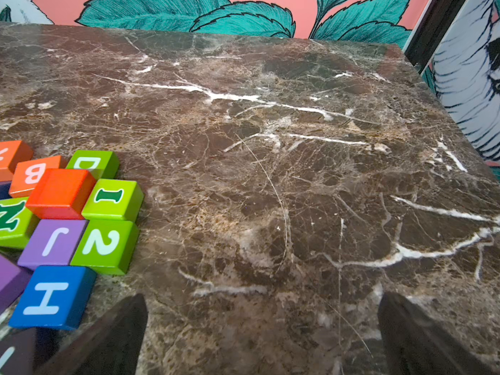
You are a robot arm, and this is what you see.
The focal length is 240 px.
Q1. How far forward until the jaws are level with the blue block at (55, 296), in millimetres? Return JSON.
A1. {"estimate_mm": 30}

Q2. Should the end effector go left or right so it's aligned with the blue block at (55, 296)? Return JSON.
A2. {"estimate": "left"}

